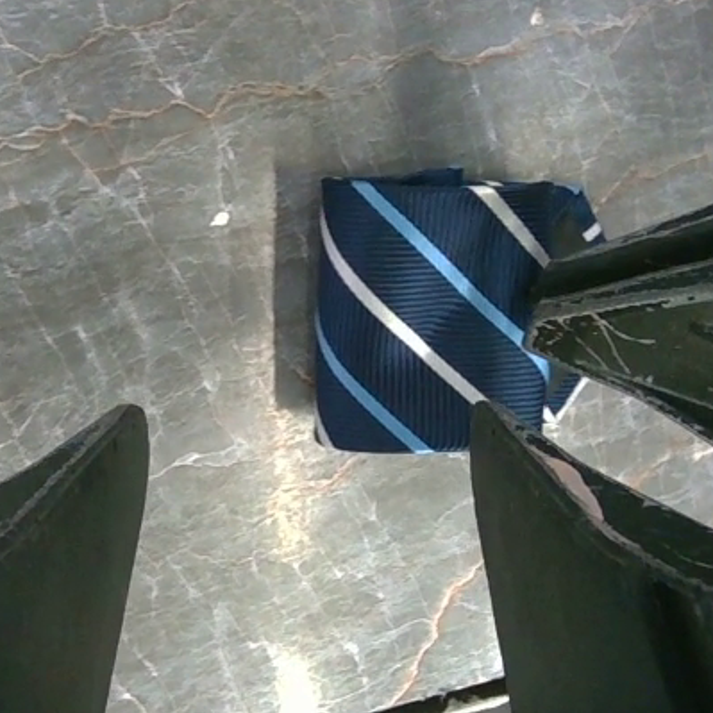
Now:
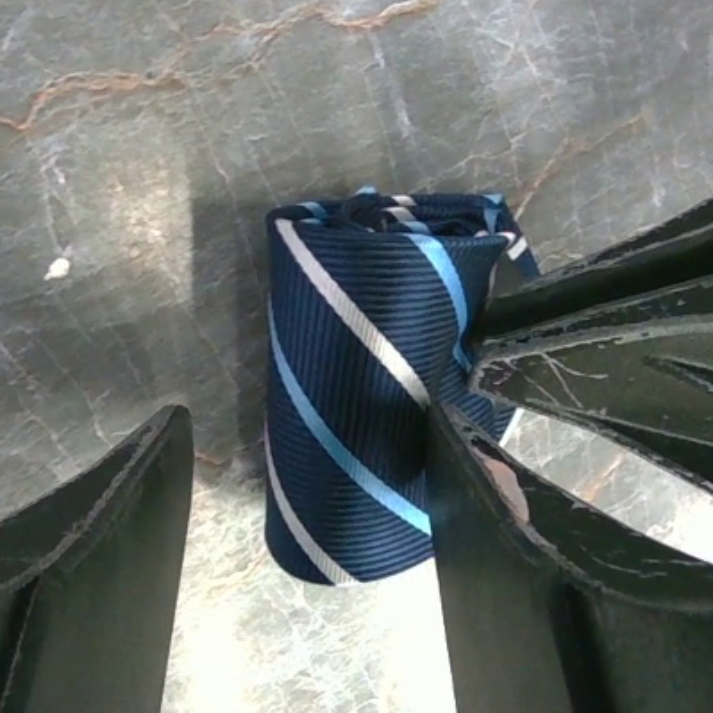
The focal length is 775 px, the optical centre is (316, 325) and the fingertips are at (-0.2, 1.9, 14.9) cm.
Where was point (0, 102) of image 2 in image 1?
[197, 98]
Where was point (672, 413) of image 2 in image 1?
out of view
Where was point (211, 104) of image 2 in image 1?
[343, 112]
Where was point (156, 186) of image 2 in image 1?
[296, 168]
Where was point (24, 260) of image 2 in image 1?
[198, 209]
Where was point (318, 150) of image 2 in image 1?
[421, 154]
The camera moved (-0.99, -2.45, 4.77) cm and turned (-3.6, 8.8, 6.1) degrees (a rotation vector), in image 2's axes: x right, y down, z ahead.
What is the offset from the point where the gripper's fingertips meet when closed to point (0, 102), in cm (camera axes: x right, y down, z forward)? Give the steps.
Same point in image 1: (197, 98)
Lens distortion: small
Without the rotation = (197, 98) rotated by (3.6, -8.8, -6.1) degrees = (39, 55)
Disparity in y = 55 - 102 = -47 px
Pixels from centre = 55 - 325 = -270 px
Depth = (focal length × move down - pixels from centre × move ahead) / disparity = (775 × (-2.45) - (-270) × 4.77) / (-47) = (-1898.75 - (-1287.9)) / (-47) = -610.85 / (-47) = 13.0 cm
Right of the camera = (x - centre x) × depth / focal length = (0 - 316) × 13.0 / 775 = -5.3 cm
Down from the camera = (y - centre y) × depth / focal length = (102 - 325) × 13.0 / 775 = -3.7 cm
Offset = (right, down, depth) - fingertips = (-5.3, -3.7, 13.0) - (-0.2, 1.9, 14.9) = (-5.1, -5.6, -1.9) cm
Between the fingers? no
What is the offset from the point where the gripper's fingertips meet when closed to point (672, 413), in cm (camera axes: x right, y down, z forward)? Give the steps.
Same point in image 1: out of view, so can't triangulate
Depth by eye ≈ 15.1 cm
Right of the camera = (x - centre x) × depth / focal length = (672 - 316) × 15.1 / 775 = 6.9 cm
Down from the camera = (y - centre y) × depth / focal length = (413 - 325) × 15.1 / 775 = 1.7 cm
Offset = (right, down, depth) - fingertips = (6.9, 1.7, 15.1) - (-0.2, 1.9, 14.9) = (7.1, -0.2, 0.2) cm
Between the fingers? no
